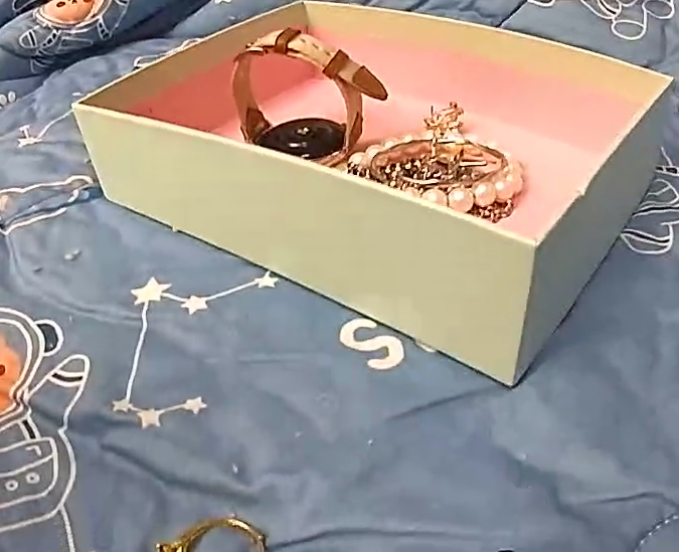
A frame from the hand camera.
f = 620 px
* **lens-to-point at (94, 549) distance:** 13.1 centimetres
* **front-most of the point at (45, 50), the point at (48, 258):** the point at (48, 258)
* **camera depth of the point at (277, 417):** 16.0 centimetres
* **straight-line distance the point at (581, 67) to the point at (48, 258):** 23.5 centimetres
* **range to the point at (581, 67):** 24.5 centimetres
